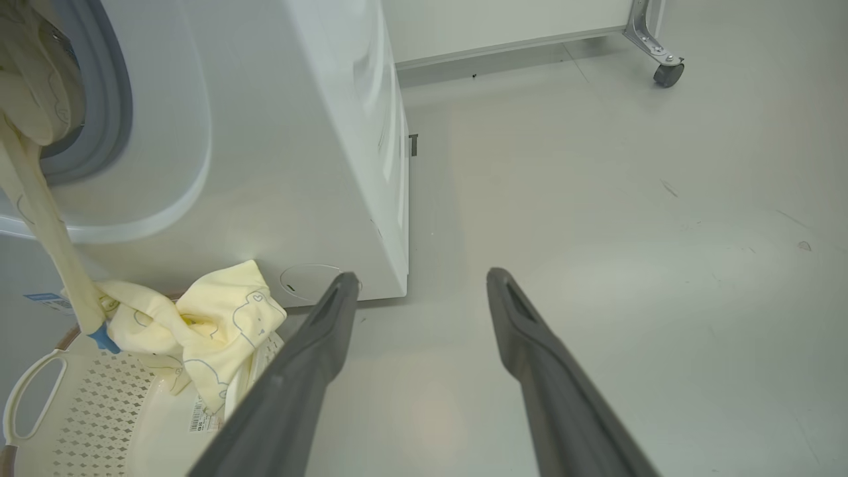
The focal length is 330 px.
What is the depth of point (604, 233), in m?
0.54
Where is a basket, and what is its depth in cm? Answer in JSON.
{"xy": [116, 429], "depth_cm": 43.5}
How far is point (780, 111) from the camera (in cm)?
64.1
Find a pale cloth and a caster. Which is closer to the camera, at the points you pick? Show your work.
Pale cloth: at (195, 335), depth: about 31.8 cm
Caster: at (666, 75), depth: about 72.9 cm
Comparison: 31.8 < 72.9
Closer: pale cloth
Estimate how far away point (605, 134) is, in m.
0.68
